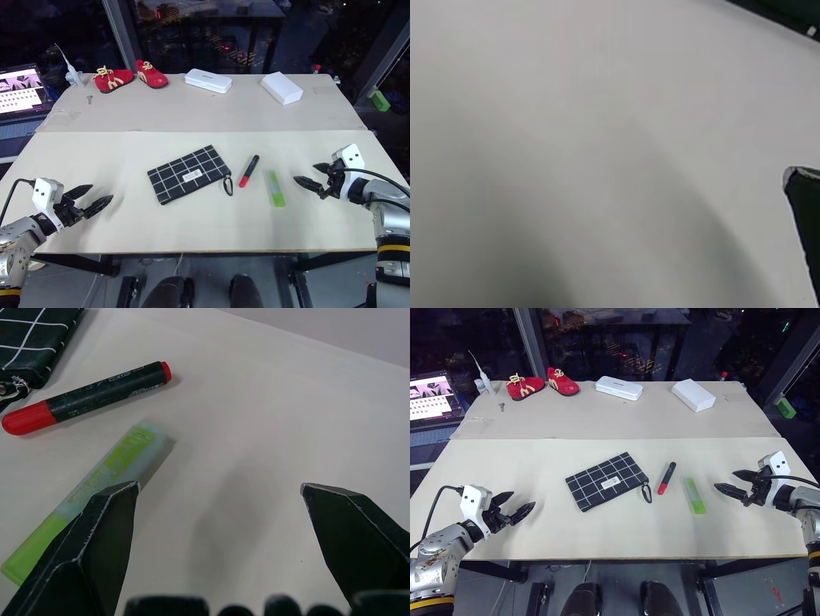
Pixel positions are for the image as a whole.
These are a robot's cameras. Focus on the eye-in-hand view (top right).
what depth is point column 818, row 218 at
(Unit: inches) Approximately 4 inches
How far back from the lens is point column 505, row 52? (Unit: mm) Approximately 171 millimetres
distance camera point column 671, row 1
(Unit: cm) Approximately 20 centimetres
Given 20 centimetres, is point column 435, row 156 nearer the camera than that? Yes
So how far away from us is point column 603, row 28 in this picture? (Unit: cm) Approximately 19 centimetres
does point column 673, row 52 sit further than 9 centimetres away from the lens Yes
